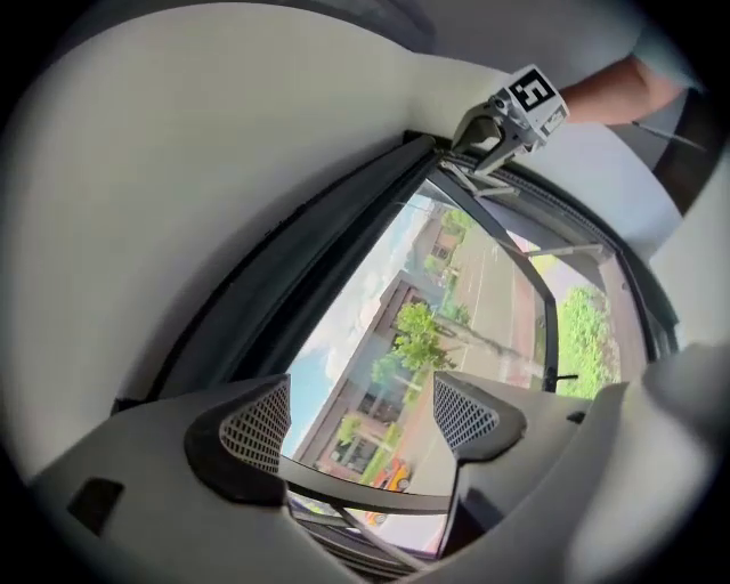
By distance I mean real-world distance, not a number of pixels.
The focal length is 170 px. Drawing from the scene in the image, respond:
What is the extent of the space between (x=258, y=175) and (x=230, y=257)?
0.118m

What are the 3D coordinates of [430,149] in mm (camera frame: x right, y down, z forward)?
(194, -428, 411)

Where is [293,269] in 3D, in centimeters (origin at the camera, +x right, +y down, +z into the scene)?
(-7.5, -2.4, 17.1)

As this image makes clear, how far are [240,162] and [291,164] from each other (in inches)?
3.40

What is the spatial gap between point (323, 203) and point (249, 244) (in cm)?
12.4

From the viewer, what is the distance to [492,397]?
6.1cm

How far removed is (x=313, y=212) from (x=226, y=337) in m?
0.170

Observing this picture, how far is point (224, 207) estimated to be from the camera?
0.531 feet

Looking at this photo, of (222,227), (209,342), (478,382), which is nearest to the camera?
(478,382)

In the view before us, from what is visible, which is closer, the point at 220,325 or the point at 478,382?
the point at 478,382

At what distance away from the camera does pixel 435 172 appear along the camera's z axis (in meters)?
0.474

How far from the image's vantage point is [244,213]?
0.633ft

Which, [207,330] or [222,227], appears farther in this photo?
[222,227]

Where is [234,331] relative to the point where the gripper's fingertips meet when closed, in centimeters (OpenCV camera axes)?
(-12.6, -1.9, 2.1)

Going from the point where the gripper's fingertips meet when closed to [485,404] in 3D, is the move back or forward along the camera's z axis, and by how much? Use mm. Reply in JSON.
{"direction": "back", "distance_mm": 50}

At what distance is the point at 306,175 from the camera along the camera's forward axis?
253 mm

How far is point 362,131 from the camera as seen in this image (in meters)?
0.307

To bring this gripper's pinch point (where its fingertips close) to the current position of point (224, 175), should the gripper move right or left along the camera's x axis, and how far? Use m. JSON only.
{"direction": "left", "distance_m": 0.171}

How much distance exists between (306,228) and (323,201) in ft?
0.185

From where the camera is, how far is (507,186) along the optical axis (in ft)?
1.264

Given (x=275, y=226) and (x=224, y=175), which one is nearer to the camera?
(x=224, y=175)

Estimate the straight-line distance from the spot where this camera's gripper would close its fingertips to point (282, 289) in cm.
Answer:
11.8

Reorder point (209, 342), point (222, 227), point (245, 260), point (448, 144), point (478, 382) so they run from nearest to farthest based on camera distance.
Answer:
point (478, 382), point (209, 342), point (222, 227), point (245, 260), point (448, 144)

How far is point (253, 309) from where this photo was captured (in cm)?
14.4

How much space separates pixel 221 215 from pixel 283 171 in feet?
0.368

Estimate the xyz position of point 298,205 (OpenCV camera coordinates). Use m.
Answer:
(-0.118, -0.153, 0.273)

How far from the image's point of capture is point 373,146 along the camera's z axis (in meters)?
0.375
